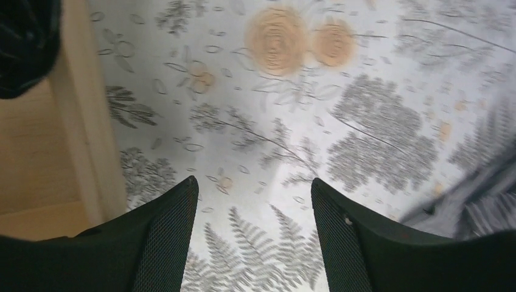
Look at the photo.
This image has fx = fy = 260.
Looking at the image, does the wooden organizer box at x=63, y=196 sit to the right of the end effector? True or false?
False.
